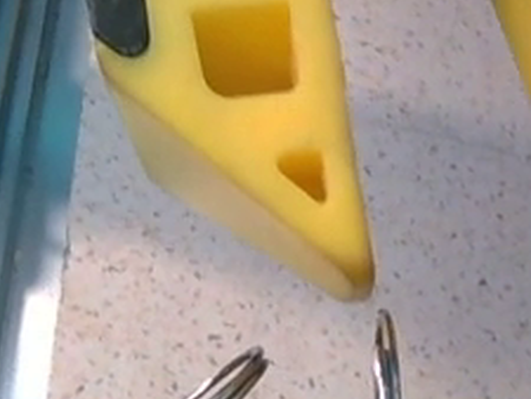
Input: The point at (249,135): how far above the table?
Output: 29.6 cm
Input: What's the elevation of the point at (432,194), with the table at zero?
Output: 0.0 cm
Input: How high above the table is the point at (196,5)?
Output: 30.5 cm
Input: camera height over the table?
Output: 37.6 cm
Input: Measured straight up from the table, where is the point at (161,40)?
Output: 30.3 cm
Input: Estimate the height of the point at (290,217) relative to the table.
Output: 29.1 cm
